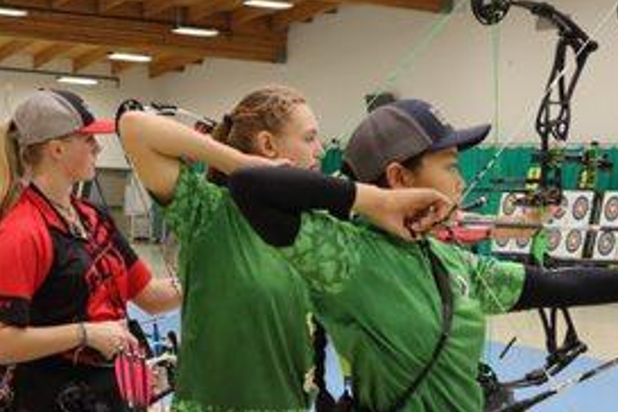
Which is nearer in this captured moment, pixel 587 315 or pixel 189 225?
pixel 189 225

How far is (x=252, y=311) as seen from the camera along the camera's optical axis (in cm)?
243

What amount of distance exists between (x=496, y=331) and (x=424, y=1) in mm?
8168

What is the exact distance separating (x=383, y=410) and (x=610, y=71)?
15077mm

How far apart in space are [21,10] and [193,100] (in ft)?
18.4

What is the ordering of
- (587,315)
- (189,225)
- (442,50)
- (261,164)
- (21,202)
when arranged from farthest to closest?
1. (442,50)
2. (587,315)
3. (21,202)
4. (189,225)
5. (261,164)

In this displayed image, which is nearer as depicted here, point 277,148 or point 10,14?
point 277,148

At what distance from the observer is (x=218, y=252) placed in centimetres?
241

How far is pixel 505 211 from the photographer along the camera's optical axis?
6.50 m

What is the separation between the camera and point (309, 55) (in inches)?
918

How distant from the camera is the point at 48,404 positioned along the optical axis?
9.26 ft

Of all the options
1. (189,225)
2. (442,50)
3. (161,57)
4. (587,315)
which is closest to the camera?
(189,225)

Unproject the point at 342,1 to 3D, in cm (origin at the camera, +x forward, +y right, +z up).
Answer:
(1887, 43, 257)

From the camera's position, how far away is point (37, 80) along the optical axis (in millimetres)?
29124

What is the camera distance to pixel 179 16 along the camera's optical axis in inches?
930

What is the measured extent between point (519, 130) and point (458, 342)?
1668 centimetres

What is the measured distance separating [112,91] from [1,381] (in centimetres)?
2729

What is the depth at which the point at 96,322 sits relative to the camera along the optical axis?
2825 millimetres

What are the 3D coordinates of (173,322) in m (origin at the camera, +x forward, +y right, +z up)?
(10.73, -0.98, -0.84)

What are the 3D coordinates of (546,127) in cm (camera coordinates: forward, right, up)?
(602, 96, 32)

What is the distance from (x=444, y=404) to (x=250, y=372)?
1.71ft

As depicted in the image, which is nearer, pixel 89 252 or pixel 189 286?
pixel 189 286

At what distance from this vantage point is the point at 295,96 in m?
2.49
